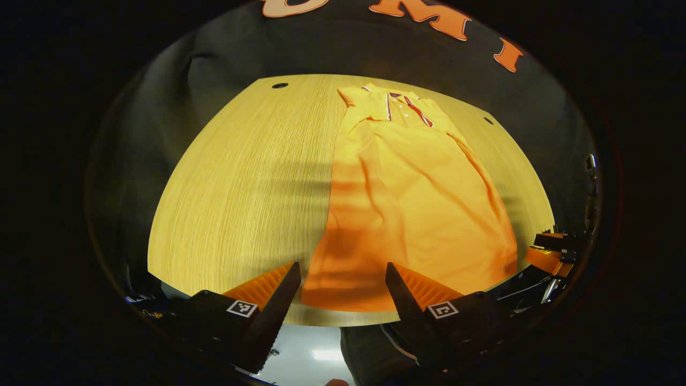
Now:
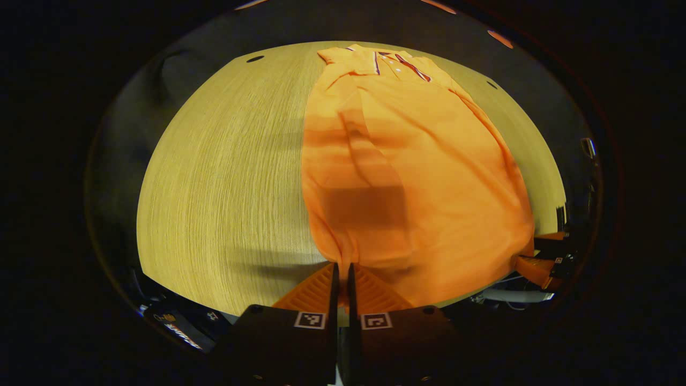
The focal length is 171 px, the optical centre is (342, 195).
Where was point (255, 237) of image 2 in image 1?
[292, 249]
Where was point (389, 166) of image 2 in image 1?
[396, 202]
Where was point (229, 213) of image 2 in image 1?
[268, 228]
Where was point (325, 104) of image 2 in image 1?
[348, 147]
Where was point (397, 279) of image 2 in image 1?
hidden
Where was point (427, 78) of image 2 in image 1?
[430, 123]
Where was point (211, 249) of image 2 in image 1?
[246, 257]
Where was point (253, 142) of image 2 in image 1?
[289, 173]
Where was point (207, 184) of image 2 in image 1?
[244, 202]
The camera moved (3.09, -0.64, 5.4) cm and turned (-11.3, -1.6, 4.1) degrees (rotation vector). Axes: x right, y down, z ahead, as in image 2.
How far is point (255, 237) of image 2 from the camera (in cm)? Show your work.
Same point in image 1: (292, 249)
Lens distortion: too large to triangulate
Depth ≈ 13.8 cm
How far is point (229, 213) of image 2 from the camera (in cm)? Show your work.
Same point in image 1: (268, 228)
Lens distortion: too large to triangulate
Depth ≈ 14.4 cm
